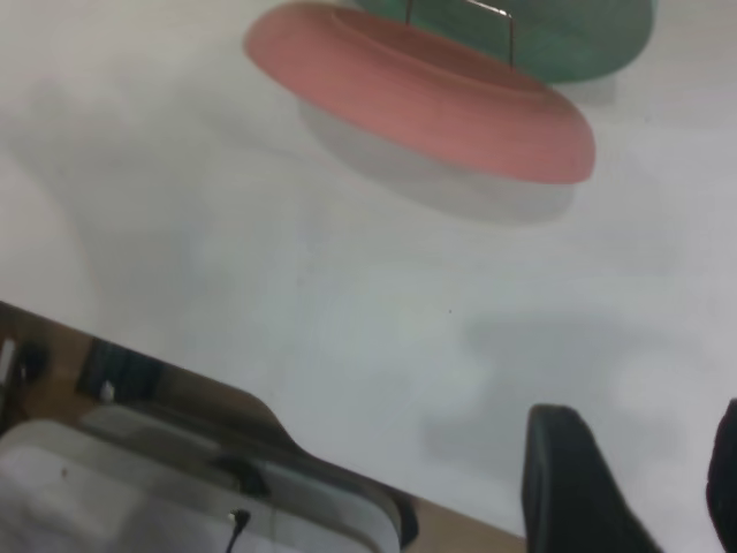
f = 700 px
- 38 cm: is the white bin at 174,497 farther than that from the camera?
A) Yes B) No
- A)
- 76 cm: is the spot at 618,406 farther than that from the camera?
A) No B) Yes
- A)
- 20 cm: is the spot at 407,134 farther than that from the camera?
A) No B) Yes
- B)
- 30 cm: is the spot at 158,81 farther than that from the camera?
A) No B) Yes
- B)
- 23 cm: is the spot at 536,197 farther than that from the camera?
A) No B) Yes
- B)
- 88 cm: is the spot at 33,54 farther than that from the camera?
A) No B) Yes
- A)
